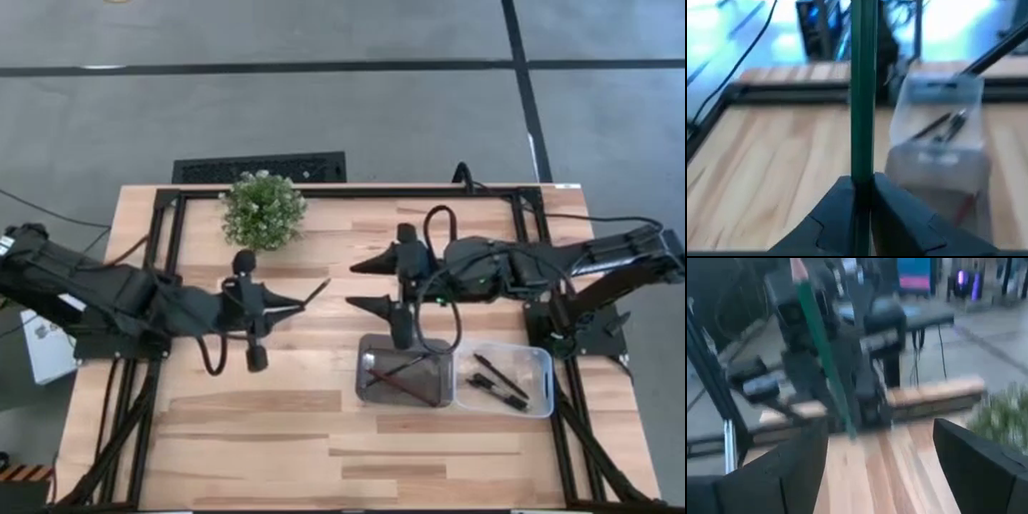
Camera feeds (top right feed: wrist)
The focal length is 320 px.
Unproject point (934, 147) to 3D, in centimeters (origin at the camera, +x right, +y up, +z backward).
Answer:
(10.9, -2.8, -46.8)

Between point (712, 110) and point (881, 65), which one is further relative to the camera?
point (712, 110)

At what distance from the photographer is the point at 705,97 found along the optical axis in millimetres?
2371

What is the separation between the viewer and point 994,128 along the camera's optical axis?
0.608m

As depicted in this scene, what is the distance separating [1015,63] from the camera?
0.757 meters

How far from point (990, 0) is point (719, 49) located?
2.712 meters

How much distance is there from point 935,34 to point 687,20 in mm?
3035

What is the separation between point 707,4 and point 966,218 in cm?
463.1

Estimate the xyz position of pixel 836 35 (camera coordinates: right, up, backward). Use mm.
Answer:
(-160, 677, -2346)

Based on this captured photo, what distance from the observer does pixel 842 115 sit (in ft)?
2.239

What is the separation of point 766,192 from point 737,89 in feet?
1.124

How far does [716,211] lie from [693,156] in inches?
6.62

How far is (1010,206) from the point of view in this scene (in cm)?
47.8

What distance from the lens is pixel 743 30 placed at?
3.349 metres

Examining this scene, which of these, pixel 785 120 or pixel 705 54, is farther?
pixel 705 54

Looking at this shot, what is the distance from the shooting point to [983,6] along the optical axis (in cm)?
315.8

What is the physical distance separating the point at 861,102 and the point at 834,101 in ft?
2.067

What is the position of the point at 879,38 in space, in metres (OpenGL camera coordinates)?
(0.039, 0.164, -0.592)

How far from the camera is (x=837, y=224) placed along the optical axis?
6.9cm

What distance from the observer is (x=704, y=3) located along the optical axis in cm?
413.2

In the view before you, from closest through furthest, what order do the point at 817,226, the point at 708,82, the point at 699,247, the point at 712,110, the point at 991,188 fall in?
the point at 817,226
the point at 699,247
the point at 991,188
the point at 712,110
the point at 708,82

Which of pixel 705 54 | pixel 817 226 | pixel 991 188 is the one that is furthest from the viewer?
pixel 705 54

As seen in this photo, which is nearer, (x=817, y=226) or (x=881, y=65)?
(x=817, y=226)
